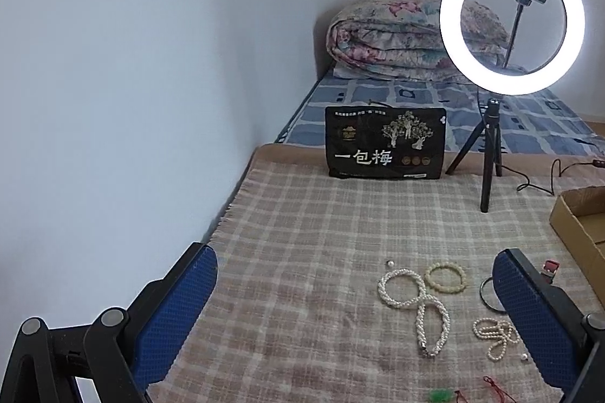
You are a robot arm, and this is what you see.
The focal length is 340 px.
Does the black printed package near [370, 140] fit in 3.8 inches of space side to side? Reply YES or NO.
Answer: NO
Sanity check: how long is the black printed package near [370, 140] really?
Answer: 247 millimeters
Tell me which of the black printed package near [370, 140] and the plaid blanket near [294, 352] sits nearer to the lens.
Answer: the plaid blanket
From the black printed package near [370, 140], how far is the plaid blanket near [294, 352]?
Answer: 439 millimeters
